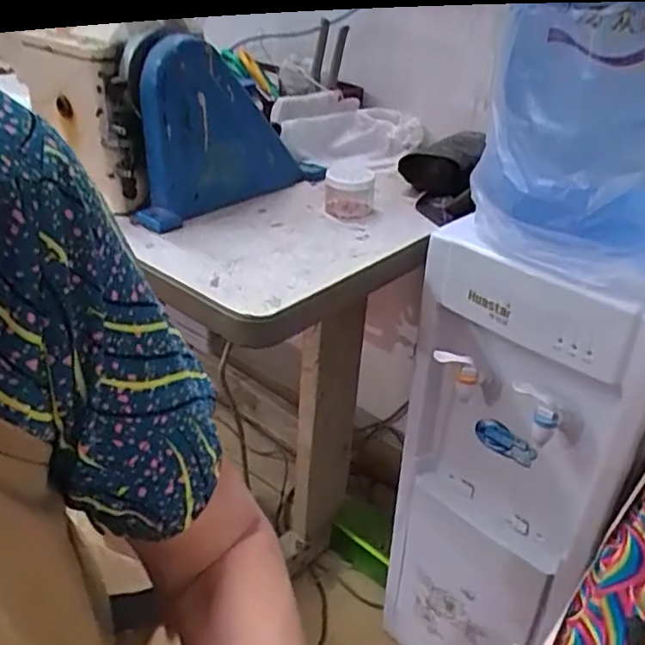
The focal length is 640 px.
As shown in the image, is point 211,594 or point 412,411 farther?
point 412,411

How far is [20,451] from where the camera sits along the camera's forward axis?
0.805 ft

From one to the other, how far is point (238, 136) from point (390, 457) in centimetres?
85.5

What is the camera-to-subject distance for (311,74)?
109.1 cm

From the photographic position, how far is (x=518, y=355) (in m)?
0.717

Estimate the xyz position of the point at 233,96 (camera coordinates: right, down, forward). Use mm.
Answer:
(-115, -292, 828)

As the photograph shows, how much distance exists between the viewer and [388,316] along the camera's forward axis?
50.78 inches

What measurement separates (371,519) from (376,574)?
0.102m

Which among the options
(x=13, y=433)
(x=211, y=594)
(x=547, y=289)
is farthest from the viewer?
(x=547, y=289)

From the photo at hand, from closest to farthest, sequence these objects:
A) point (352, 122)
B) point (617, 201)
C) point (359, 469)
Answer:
point (617, 201) → point (352, 122) → point (359, 469)

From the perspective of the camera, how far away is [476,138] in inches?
39.65

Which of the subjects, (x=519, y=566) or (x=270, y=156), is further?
(x=270, y=156)

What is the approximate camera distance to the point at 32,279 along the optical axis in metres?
0.226

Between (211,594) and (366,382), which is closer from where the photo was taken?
(211,594)

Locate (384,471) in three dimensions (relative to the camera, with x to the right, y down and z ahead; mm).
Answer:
(144, 345, 1482)

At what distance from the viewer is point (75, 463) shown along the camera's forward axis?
280 mm

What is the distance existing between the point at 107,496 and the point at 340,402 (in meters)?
1.054

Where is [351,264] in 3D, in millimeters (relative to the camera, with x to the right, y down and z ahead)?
(35, -70, 767)

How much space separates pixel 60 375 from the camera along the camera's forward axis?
246 mm

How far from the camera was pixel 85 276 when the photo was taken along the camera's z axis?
248 millimetres

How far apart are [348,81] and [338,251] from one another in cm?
55.9

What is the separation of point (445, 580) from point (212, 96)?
748mm

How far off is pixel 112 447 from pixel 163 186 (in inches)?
23.46
